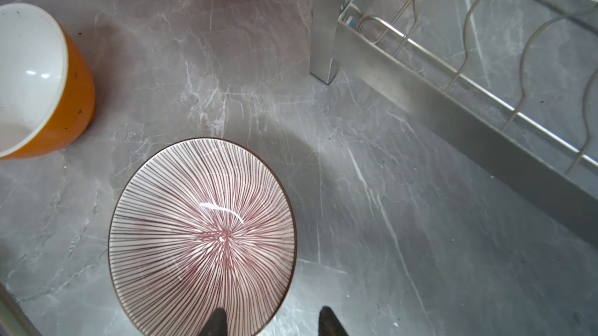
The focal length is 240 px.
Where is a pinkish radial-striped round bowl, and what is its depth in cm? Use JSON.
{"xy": [201, 250], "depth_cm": 18.0}
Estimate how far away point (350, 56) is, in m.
0.145
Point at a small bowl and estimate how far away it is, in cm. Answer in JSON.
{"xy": [20, 94], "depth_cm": 21.7}
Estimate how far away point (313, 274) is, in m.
0.180
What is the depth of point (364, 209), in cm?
18.1
